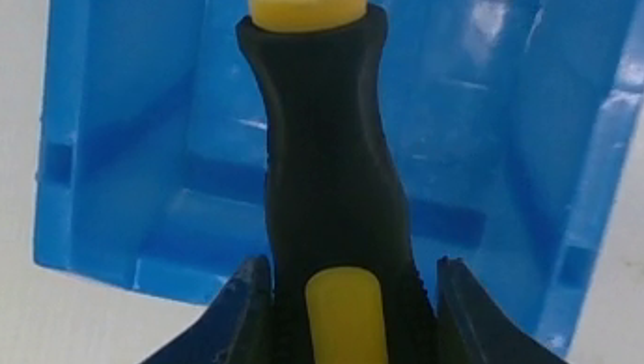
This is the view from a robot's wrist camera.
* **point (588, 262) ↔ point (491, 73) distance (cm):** 11.6
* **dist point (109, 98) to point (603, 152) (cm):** 13.9
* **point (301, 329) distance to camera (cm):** 12.6
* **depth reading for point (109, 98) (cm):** 23.8
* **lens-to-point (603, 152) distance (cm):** 20.2
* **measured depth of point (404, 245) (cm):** 12.4
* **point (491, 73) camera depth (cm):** 30.8
